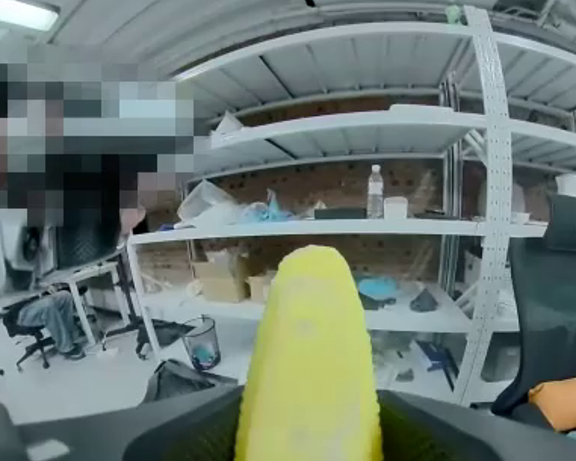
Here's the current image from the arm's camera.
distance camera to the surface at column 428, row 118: 73cm.
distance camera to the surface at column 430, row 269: 130cm.
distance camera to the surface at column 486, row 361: 77cm.
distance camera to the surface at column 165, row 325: 199cm.
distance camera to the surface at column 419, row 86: 119cm.
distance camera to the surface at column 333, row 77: 123cm.
